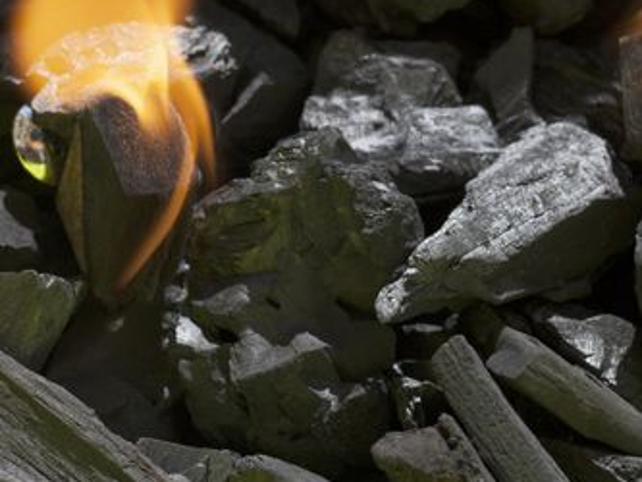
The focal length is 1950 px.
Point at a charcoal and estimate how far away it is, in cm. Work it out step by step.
Position in the image: (521, 228)
Endpoints: (378, 317), (619, 166)
Size in the image = √((619 − 378)² + (317 − 166)²) = 284 px
Real size ≈ 8.0 cm
Depth = focal length × real size / size in the image = 1950 × 8.0 / 284 = 54.9 cm
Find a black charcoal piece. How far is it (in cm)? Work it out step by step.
Position in the image: (307, 222)
Endpoints: (193, 228), (419, 218)
Size in the image = √((419 − 193)² + (228 − 218)²) = 226 px
Real size ≈ 6.5 cm
Depth = focal length × real size / size in the image = 1950 × 6.5 / 226 = 56.1 cm
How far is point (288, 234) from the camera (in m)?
0.56
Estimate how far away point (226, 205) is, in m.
0.56
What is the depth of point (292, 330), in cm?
55.6
